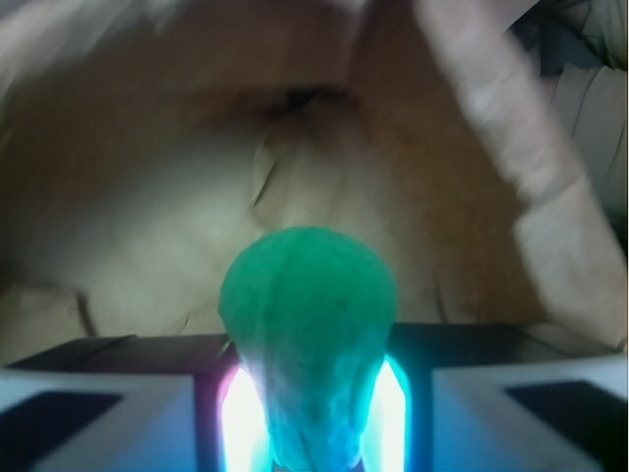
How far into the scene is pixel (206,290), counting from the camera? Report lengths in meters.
0.145
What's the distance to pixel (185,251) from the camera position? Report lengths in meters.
0.143
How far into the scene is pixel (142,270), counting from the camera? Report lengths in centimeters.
14.0
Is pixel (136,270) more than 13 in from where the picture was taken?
no
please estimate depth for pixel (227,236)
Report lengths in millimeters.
146
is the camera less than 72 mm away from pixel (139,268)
no
